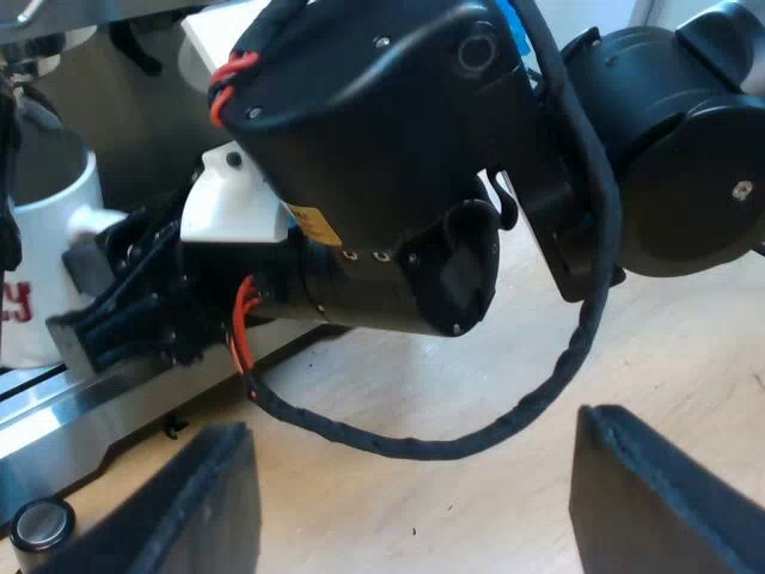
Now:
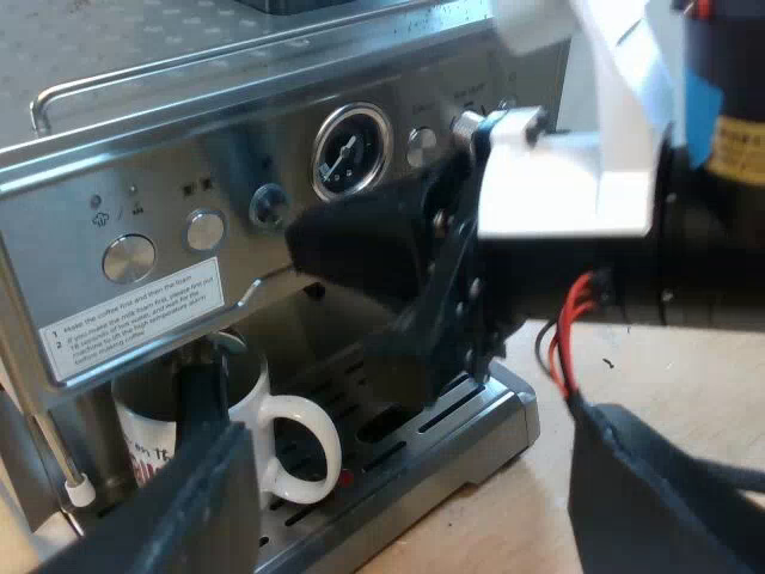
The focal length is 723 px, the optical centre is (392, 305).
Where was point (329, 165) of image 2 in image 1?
out of view
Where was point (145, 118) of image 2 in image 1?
out of view
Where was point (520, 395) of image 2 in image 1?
hidden
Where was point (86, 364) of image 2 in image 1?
out of view
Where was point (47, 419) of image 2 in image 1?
out of view
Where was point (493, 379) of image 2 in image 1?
hidden
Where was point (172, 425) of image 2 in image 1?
out of view
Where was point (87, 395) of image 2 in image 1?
out of view
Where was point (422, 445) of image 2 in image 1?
hidden
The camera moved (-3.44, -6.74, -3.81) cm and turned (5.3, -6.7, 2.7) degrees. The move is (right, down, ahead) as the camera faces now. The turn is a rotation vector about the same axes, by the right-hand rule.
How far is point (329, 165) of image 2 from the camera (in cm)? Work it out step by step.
Match in image 1: out of view, so can't triangulate
Depth by eye ≈ 30.9 cm
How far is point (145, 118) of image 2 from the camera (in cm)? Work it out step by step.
Match in image 1: out of view, so can't triangulate
Depth by eye ≈ 23.9 cm
